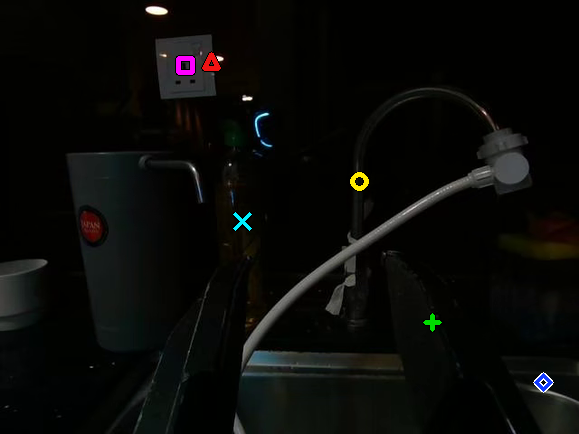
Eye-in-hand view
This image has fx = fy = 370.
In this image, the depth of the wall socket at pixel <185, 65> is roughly 20.4 inches.
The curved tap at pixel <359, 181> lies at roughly 18.1 inches from the camera.
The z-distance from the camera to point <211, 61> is 20.2 inches.
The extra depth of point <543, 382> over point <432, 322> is 13.4 inches.
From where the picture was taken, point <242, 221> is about 18.3 inches away.
